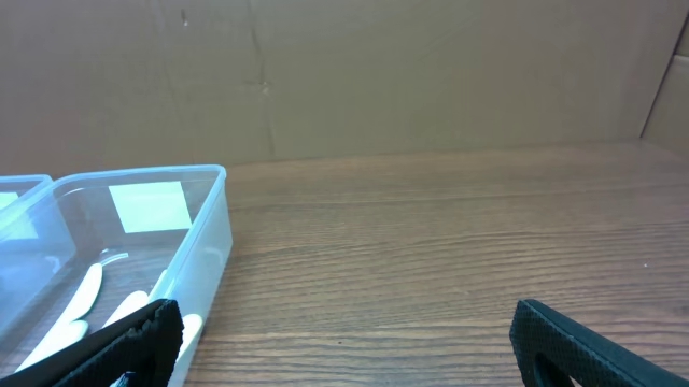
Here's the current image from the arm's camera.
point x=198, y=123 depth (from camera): 59 centimeters
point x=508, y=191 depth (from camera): 49 centimeters
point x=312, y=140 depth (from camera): 61 centimeters
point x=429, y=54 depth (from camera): 55 centimeters
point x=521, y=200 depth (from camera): 47 centimeters
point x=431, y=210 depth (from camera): 46 centimeters
